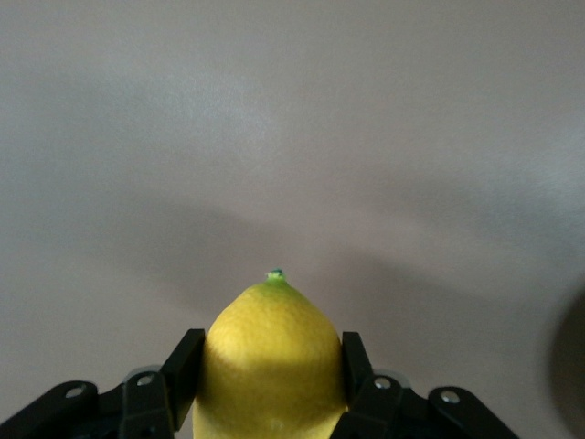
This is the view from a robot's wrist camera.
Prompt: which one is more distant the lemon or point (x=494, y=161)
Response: Point (x=494, y=161)

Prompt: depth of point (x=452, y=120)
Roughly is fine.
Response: Roughly 242 millimeters

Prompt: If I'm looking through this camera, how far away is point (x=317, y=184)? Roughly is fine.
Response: Roughly 264 millimeters

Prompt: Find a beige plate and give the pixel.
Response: Not in view

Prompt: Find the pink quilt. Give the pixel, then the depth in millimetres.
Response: Not in the image

